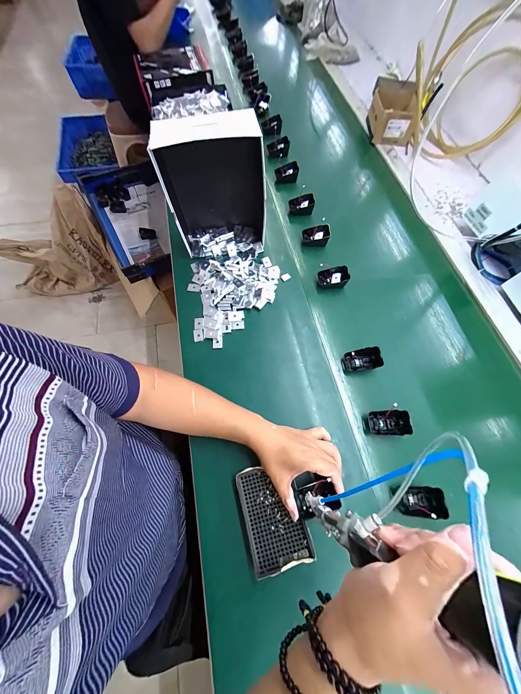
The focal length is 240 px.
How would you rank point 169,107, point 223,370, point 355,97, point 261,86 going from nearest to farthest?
point 223,370 → point 169,107 → point 261,86 → point 355,97

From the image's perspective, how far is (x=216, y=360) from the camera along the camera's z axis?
0.551 metres

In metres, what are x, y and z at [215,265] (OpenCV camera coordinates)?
(-0.109, -0.199, 0.588)

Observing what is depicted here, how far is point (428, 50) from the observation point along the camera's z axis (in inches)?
33.17

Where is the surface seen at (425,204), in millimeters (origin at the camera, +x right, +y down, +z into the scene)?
(479, -415, 703)

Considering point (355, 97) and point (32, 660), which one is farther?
point (355, 97)

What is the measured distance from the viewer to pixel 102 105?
1.443 m

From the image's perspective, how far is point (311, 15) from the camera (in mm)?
1125

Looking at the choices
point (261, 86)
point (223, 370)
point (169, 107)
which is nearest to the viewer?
point (223, 370)

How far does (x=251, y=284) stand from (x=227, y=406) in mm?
292

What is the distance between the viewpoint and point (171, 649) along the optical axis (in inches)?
15.73

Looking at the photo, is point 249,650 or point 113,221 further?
point 113,221

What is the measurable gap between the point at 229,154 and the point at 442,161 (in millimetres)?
762

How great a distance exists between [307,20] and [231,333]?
1667 mm

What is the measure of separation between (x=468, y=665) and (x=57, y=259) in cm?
162.0

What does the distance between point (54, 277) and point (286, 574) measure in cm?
165.2

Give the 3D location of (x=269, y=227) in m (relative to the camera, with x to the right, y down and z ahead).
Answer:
(0.025, -0.321, 0.651)

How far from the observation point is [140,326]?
4.247 feet

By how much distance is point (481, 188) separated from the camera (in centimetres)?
73.8

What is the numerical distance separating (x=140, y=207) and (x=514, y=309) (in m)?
1.436

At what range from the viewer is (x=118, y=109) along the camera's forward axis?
1.300 m

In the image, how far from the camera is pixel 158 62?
76.1 centimetres

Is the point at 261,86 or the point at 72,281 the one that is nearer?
the point at 261,86
